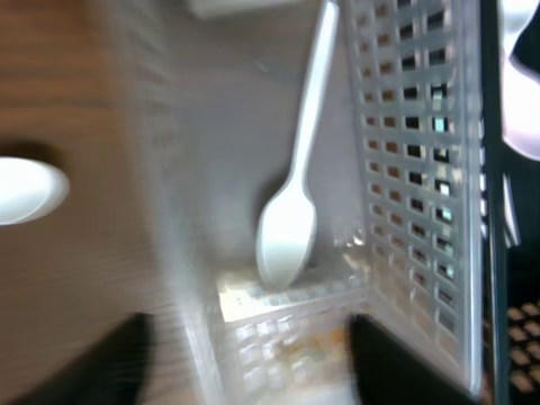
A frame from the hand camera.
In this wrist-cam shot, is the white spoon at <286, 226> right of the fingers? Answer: yes
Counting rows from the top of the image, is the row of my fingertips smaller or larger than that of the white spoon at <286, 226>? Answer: larger
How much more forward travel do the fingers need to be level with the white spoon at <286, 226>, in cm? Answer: 13.4
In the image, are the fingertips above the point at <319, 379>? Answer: yes
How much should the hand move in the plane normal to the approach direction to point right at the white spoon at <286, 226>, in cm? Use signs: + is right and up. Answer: 2.7, -4.5
